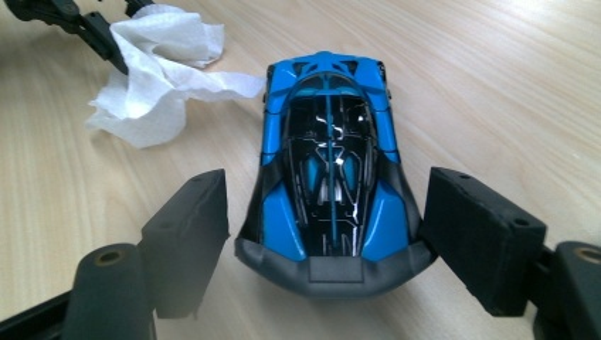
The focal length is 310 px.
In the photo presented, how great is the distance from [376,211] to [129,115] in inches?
5.53

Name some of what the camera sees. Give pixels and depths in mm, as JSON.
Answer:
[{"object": "blue toy car", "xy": [329, 170], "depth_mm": 123}]

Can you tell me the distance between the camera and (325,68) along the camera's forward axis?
175 mm

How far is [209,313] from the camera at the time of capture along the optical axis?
12.6 cm

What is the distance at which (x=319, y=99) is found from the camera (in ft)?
0.47

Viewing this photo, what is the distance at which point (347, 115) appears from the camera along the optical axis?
13.7 centimetres

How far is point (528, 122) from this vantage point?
170 mm

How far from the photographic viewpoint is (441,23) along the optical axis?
232mm

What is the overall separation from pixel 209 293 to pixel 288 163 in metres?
0.07

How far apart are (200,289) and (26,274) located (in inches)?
4.81

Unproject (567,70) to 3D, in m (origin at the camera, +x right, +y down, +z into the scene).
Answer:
(0.168, -0.062, 0.192)

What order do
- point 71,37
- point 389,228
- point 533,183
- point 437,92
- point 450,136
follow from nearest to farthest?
point 389,228
point 533,183
point 450,136
point 437,92
point 71,37

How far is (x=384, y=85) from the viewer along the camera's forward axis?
160 mm

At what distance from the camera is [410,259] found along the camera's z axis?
9.9 cm

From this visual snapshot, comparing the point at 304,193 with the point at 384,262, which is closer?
the point at 384,262

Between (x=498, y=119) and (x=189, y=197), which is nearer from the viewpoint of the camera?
(x=189, y=197)

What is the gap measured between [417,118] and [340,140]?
0.241 ft

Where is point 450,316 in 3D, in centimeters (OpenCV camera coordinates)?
(5.8, 5.7, 11.8)
